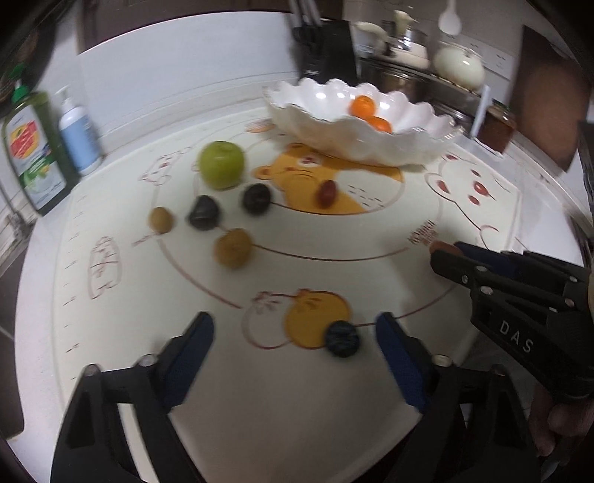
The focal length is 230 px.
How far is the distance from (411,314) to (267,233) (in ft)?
0.405

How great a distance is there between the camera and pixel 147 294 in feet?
0.468

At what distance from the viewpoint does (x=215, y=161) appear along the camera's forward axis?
18.6 cm

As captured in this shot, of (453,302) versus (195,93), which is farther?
(195,93)

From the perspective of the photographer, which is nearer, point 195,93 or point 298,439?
point 298,439

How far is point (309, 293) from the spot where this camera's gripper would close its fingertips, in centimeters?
2.1

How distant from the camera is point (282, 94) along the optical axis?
0.982ft

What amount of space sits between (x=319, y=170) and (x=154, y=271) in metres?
0.194

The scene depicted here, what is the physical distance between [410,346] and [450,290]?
10.4 cm

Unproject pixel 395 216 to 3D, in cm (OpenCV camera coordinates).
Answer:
(9.4, -3.4, 19.7)

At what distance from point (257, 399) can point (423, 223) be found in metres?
0.201

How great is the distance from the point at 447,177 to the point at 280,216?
248mm

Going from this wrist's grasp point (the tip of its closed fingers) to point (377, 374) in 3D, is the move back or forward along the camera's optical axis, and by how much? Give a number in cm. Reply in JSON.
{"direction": "back", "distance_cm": 1.8}

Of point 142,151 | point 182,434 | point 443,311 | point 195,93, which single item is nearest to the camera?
point 182,434

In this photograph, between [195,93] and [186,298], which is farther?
[195,93]

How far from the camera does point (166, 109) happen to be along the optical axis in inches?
14.02

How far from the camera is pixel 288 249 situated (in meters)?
0.170

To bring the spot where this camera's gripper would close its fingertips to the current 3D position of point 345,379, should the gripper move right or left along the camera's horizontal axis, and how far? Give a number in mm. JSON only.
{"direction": "right", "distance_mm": 29}

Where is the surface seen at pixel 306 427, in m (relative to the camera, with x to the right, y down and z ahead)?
(0.006, 0.093, 0.095)

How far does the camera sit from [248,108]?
410 millimetres

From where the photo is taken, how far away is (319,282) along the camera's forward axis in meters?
0.153

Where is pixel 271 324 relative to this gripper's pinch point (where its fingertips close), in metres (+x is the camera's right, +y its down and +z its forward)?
(-0.014, 0.009, 0.003)

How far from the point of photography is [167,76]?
0.312 metres

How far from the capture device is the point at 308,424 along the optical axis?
3.79 inches

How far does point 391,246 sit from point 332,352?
4.01 inches

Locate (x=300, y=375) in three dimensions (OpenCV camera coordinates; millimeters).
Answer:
(3, 69, 114)

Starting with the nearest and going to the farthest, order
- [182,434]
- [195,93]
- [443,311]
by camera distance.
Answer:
1. [182,434]
2. [443,311]
3. [195,93]
